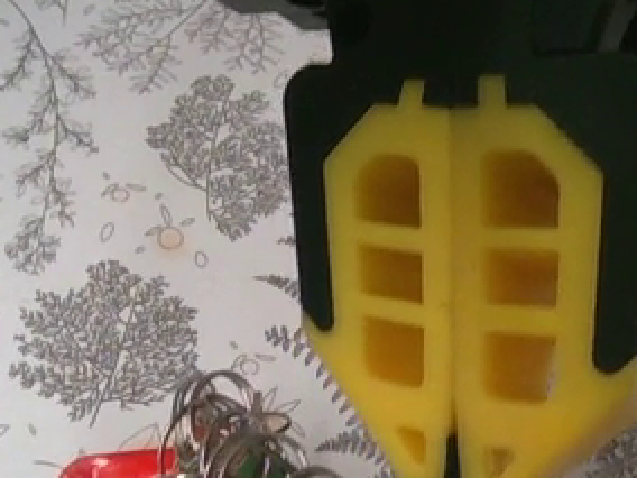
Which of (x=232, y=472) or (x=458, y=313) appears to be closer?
(x=458, y=313)

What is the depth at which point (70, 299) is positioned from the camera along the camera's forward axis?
303 mm

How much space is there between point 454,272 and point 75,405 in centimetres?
19.9

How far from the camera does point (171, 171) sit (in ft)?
1.106

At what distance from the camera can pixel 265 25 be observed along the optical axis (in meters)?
0.383

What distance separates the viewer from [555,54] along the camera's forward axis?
0.105 m

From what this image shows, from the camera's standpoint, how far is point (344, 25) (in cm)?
12.4

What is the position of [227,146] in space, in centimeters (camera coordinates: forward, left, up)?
(34.7, 3.5, 3.5)

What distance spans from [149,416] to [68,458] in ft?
0.094

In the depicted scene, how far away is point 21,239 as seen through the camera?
313 millimetres

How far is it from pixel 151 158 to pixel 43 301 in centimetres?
7.1

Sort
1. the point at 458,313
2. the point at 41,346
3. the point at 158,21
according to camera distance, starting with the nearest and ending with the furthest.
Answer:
the point at 458,313, the point at 41,346, the point at 158,21

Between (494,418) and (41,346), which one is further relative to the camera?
(41,346)

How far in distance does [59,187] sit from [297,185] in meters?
0.219

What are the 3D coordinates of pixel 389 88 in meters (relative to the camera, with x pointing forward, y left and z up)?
(0.117, -0.009, 0.019)

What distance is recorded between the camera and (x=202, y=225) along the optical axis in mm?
327

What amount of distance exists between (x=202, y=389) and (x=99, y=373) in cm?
3.5

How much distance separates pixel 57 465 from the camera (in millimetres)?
272

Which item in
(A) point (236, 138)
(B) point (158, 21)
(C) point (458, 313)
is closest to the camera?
(C) point (458, 313)

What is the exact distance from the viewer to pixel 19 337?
0.961 feet

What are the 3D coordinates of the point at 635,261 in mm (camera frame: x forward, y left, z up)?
(104, -38, -3)

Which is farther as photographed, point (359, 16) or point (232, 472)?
point (232, 472)
